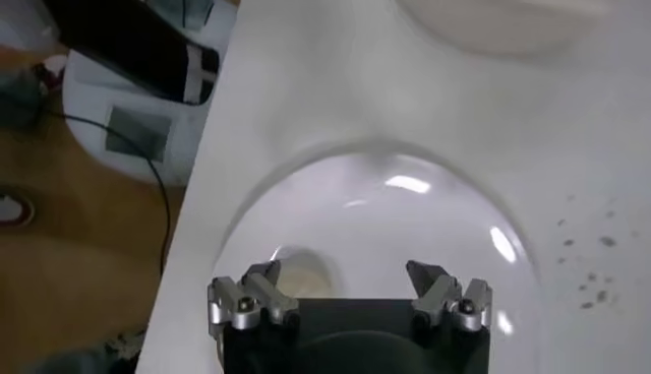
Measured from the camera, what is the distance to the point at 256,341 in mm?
132

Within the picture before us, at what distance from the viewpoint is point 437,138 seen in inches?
14.36

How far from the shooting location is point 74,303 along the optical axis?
107.6cm

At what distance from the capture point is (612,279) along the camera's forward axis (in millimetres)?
343

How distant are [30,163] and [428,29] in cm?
137.9

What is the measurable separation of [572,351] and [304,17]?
45.8 cm

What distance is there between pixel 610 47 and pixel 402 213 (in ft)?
1.030

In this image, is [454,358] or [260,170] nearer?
[454,358]

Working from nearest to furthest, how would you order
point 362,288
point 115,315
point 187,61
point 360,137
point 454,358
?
point 454,358
point 362,288
point 360,137
point 187,61
point 115,315

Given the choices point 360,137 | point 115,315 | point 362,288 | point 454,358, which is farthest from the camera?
point 115,315

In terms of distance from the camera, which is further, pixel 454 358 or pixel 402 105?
pixel 402 105

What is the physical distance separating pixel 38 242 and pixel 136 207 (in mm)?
346

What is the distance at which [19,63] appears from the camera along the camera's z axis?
111.5 cm

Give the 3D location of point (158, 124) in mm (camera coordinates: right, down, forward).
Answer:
(-458, -171, 886)

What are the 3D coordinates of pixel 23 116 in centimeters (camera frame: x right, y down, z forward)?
(-103.4, -24.4, 111.9)

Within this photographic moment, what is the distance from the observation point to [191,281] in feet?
1.118

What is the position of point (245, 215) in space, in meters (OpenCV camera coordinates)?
(-0.082, 0.027, 0.327)

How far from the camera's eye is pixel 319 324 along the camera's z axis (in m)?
0.146

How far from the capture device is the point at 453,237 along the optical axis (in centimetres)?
34.0

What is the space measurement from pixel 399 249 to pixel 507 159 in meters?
0.156

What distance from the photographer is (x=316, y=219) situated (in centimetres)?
34.1

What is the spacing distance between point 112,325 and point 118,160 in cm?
56.7

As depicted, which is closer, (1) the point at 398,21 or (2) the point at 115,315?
(1) the point at 398,21
